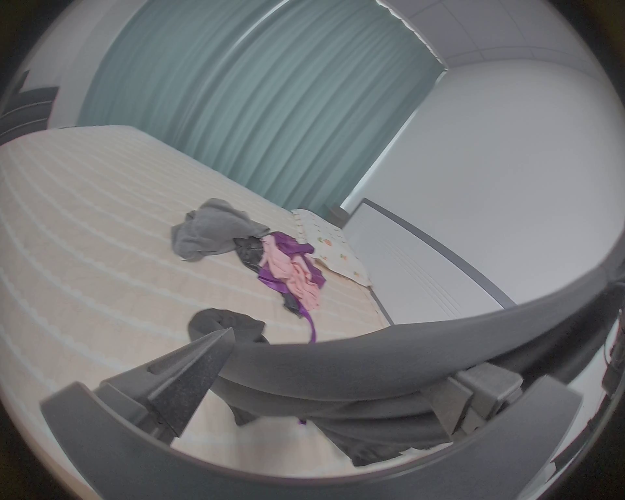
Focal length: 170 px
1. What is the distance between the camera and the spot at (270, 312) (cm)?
39.6 cm
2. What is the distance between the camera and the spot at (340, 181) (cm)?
161.4 cm
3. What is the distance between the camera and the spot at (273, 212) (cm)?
105.9 cm
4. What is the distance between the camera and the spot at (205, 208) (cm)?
40.9 cm
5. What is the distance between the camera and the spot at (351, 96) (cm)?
117.9 cm
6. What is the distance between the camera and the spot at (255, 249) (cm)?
51.2 cm
